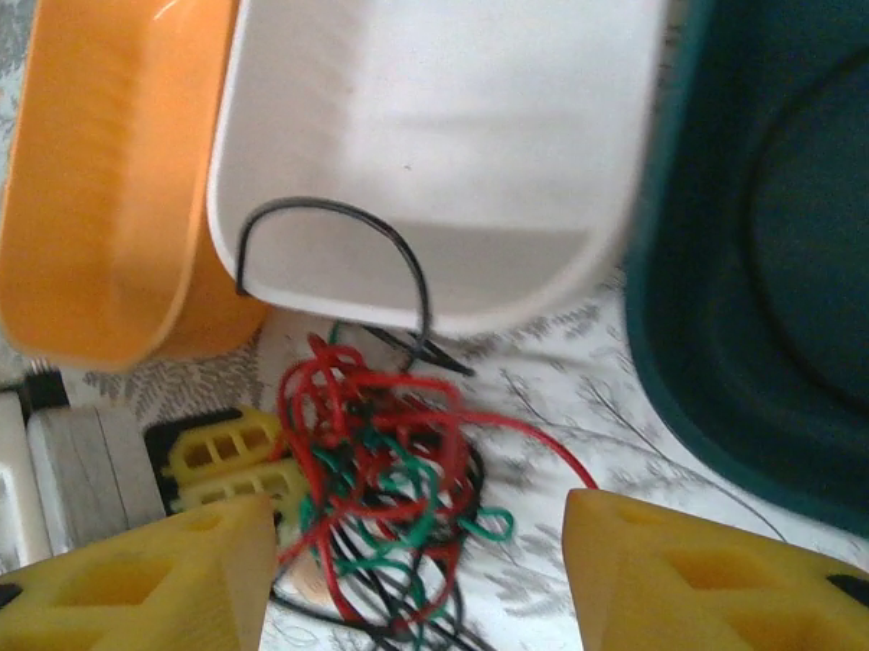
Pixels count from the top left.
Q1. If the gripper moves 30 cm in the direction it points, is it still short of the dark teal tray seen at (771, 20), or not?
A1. No.

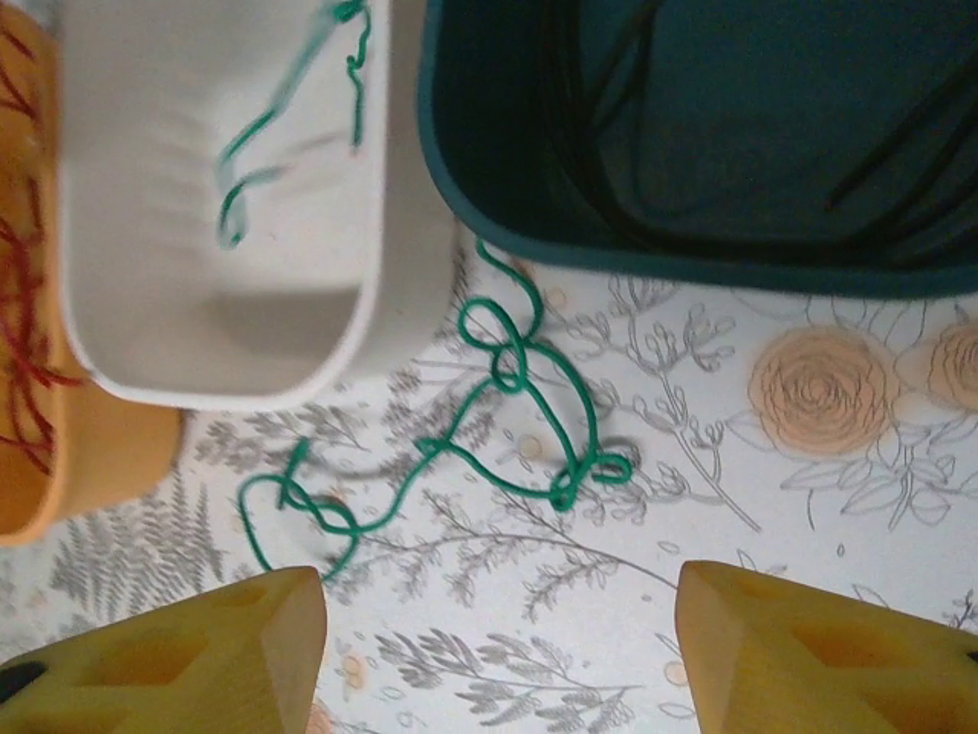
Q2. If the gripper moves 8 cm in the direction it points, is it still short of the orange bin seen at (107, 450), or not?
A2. Yes.

